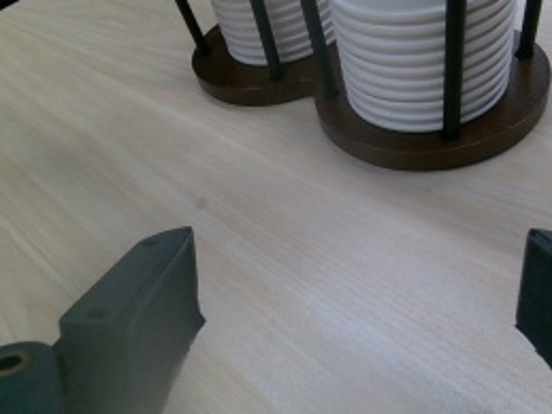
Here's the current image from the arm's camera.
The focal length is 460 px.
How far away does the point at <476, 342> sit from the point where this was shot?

About 0.138 metres.

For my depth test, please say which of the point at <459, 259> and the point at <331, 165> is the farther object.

The point at <331, 165>.

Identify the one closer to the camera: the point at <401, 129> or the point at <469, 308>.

The point at <469, 308>.

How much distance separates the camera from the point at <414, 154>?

About 0.185 metres.

